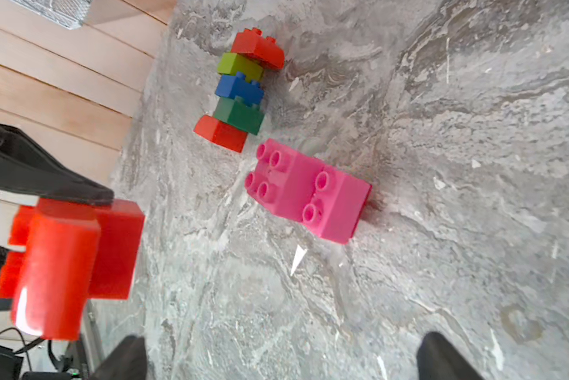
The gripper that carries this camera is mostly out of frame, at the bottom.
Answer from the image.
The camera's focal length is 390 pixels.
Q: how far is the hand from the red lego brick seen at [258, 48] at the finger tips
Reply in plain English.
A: It's 274 millimeters.
